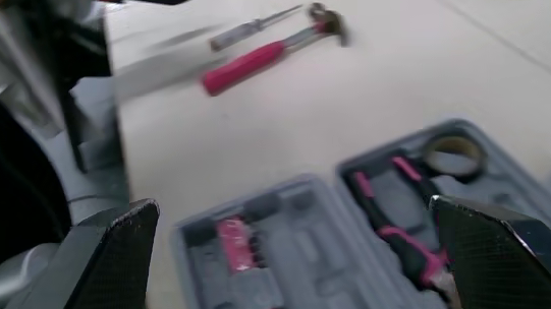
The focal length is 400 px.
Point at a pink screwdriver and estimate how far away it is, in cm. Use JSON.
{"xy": [328, 24], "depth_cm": 45.4}
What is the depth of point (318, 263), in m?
0.269
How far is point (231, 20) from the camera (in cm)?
52.1
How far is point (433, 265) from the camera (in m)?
0.243
